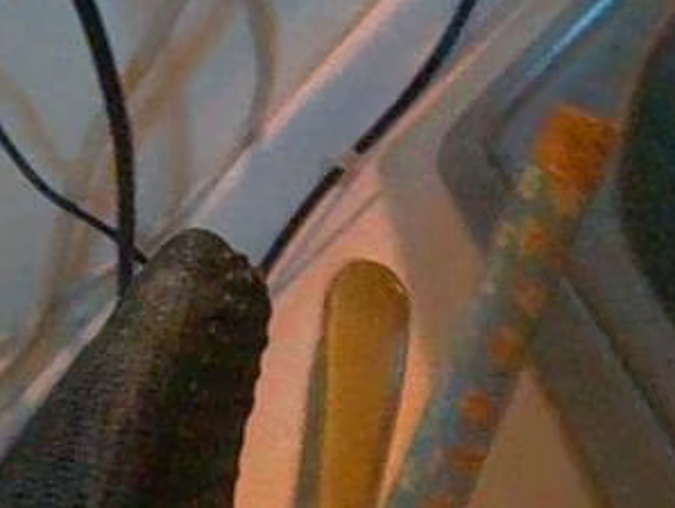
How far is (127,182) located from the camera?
0.341 m

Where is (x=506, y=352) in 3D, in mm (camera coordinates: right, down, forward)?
(20, 12, 109)

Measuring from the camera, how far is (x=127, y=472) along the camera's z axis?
0.220ft

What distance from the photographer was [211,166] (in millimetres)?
421

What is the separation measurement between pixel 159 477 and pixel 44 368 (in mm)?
405

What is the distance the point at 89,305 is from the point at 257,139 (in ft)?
0.362

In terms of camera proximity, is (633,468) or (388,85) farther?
(388,85)

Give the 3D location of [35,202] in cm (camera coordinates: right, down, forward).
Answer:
(-13.0, -2.2, 40.8)

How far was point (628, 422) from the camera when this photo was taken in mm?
197

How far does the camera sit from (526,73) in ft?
1.068

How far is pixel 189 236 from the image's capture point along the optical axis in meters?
0.099

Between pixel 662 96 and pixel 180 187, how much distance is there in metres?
0.226

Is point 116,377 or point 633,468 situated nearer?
point 116,377

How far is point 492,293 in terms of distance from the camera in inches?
4.33

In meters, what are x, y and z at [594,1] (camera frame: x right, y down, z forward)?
(0.091, -0.089, 0.317)

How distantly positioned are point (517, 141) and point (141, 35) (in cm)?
16.8

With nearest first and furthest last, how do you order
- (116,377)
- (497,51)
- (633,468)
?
(116,377) → (633,468) → (497,51)

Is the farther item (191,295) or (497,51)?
(497,51)

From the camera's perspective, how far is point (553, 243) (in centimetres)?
10.9

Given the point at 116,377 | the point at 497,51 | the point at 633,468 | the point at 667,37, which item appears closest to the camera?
the point at 116,377

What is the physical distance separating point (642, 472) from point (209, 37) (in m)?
0.271

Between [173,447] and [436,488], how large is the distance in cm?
4.9

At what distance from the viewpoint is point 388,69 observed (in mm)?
395
